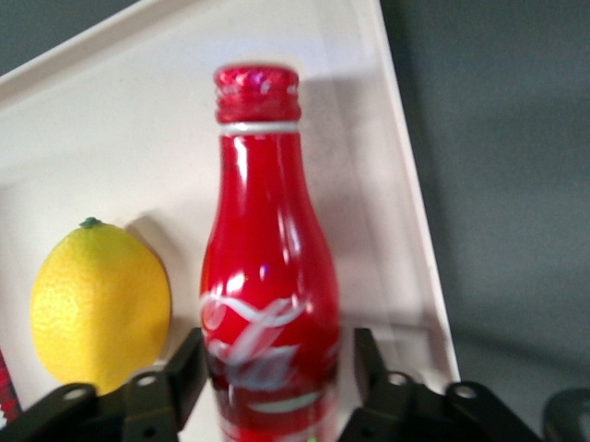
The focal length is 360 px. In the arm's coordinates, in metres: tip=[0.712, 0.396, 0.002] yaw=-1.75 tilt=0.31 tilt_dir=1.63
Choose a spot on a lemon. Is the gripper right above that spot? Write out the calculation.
Lemon: pixel (100, 308)
Spot straight below the gripper: (276, 343)
Error right in the picture ≈ -0.067 m
Error up in the picture ≈ 0.019 m
Picture right, in the arm's axes = (cos(yaw), sin(yaw)) = (cos(-1.75), sin(-1.75)) = (-0.178, -0.984)
Picture up, in the arm's axes = (-sin(yaw), cos(yaw)) = (0.984, -0.178)
Move = error right × picture right + error up × picture up = -0.067 × (-0.178, -0.984) + 0.019 × (0.984, -0.178) = (0.031, 0.063) m
New position = tip + move = (0.712, 0.396) + (0.031, 0.063) = (0.743, 0.459) m
Distance to move = √(0.031² + 0.063²) = 0.070 m
Lined up (within 0.02 m)? 0.070 ≥ 0.02, so no
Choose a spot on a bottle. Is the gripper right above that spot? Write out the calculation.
Bottle: pixel (267, 286)
Spot straight below the gripper: (276, 343)
Error right in the picture ≈ 0.009 m (measured in the arm's xy plane; from this camera angle, the point appears left of the landing spot)
Error up in the picture ≈ 0.038 m
Picture right, in the arm's axes = (cos(yaw), sin(yaw)) = (cos(-1.75), sin(-1.75)) = (-0.178, -0.984)
Picture up, in the arm's axes = (-sin(yaw), cos(yaw)) = (0.984, -0.178)
Move = error right × picture right + error up × picture up = 0.009 × (-0.178, -0.984) + 0.038 × (0.984, -0.178) = (0.036, -0.016) m
New position = tip + move = (0.712, 0.396) + (0.036, -0.016) = (0.748, 0.380) m
Distance to move = √(0.036² + (-0.016)²) = 0.039 m
Lined up (within 0.02 m)? 0.039 ≥ 0.02, so no
